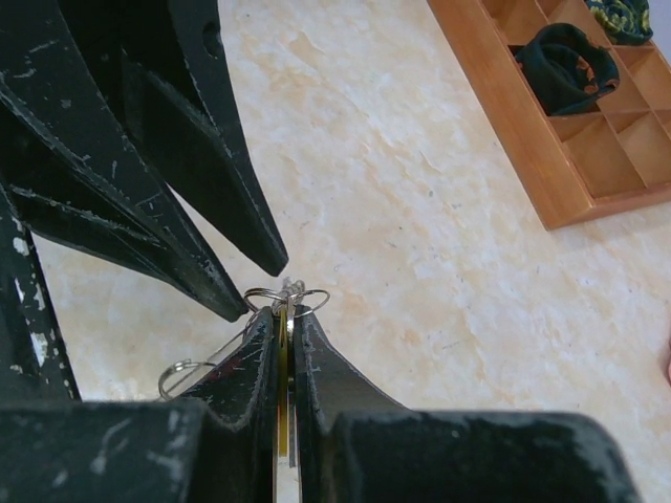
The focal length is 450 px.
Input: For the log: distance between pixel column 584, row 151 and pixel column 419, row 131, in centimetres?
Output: Roughly 18.6 cm
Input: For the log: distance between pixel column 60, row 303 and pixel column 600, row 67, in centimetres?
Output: Roughly 49.0 cm
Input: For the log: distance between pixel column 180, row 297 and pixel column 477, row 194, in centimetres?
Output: Roughly 27.3 cm
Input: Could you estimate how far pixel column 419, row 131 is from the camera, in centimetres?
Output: Roughly 41.4 cm
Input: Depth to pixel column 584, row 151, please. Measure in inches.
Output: Roughly 18.7 in
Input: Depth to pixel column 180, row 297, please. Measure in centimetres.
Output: Roughly 27.2 cm
